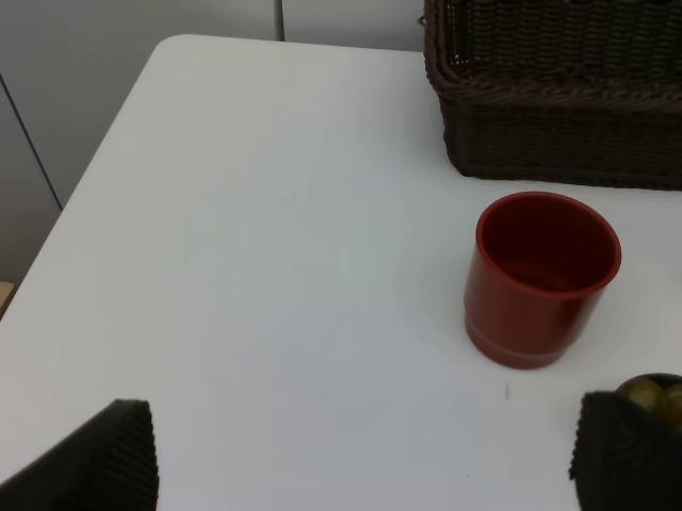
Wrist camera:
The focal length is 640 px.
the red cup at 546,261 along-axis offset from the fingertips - 289 millimeters
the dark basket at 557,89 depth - 434 millimeters
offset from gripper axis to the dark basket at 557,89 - 139 millimeters to the right / 10 millimeters up
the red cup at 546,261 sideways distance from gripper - 129 millimeters to the right
